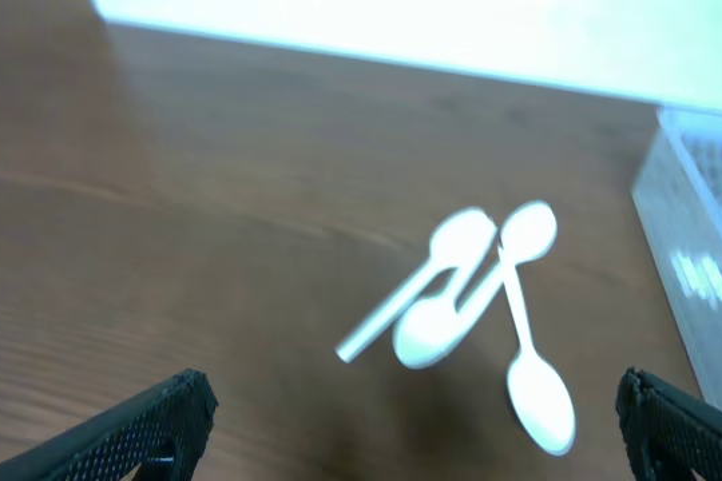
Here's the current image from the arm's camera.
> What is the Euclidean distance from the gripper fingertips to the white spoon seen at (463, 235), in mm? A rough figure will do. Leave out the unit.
280
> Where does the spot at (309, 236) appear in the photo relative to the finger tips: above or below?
above
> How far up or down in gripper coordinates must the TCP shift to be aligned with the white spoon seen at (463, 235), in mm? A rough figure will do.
down by 86
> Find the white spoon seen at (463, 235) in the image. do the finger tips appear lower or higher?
lower
